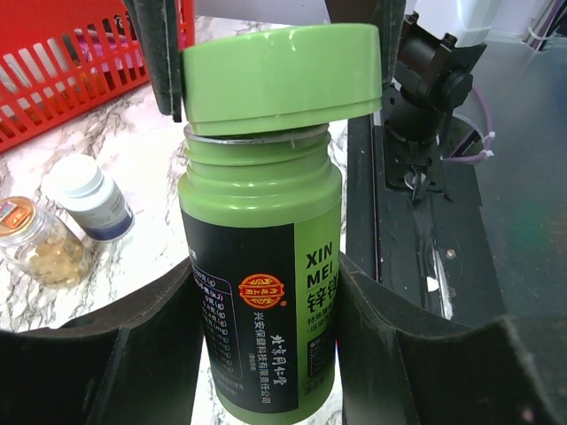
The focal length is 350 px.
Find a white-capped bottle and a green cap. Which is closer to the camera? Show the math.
White-capped bottle: at (85, 190), depth: about 30.0 cm
Green cap: at (294, 77), depth: about 6.7 cm
Compare the depths: 6.7 < 30.0
Answer: green cap
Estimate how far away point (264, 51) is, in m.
0.065
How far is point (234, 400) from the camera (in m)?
0.120
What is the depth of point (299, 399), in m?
0.117
